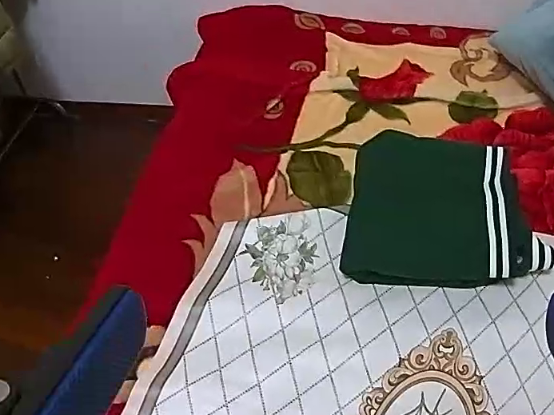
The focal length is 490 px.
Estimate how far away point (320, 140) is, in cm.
111.7
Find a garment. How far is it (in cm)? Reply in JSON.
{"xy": [435, 213], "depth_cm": 89.9}
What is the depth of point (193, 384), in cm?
71.1
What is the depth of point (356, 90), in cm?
123.3
